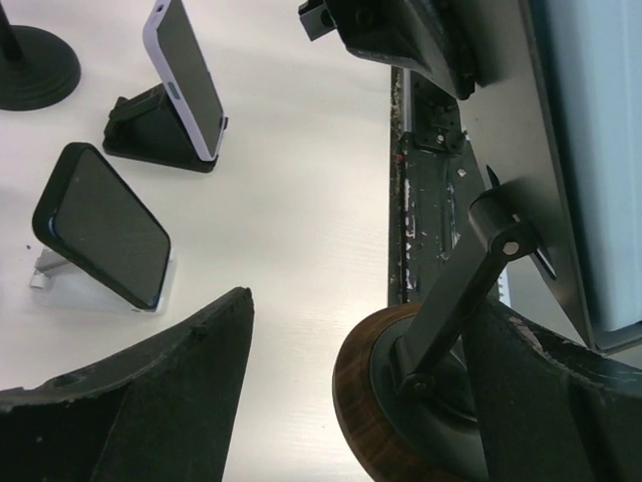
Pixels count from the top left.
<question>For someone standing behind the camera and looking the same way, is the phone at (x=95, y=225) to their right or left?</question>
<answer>Left</answer>
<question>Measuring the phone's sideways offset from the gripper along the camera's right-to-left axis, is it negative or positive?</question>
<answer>Positive</answer>
